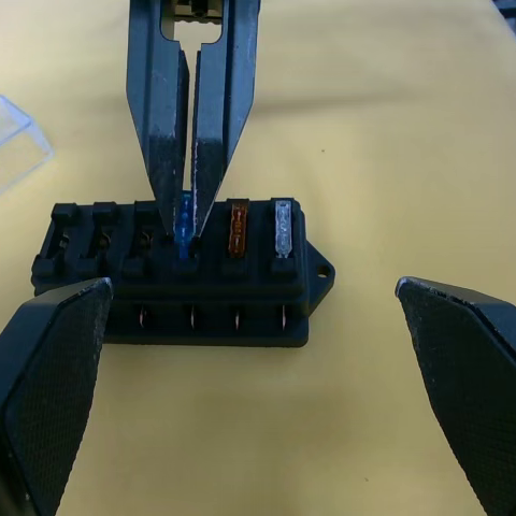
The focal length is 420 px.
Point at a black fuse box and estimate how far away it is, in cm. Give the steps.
Pixel: (200, 298)
Endpoints: (32, 273), (334, 273)
Apparent size = 334 - 32 = 302 px
True size ≈ 10.3 cm
Depth = focal length · true size / apparent size = 420 · 10.3 / 302 = 14.3 cm
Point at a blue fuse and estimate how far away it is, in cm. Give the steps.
Pixel: (184, 223)
Endpoints: (181, 259), (188, 192)
Apparent size = √((188 - 181)² + (259 - 192)²) = 67 px
True size ≈ 2.1 cm
Depth = focal length · true size / apparent size = 420 · 2.1 / 67 = 13.2 cm
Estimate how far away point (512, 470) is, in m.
0.063
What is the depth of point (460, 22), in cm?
23.0
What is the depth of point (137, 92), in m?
0.119
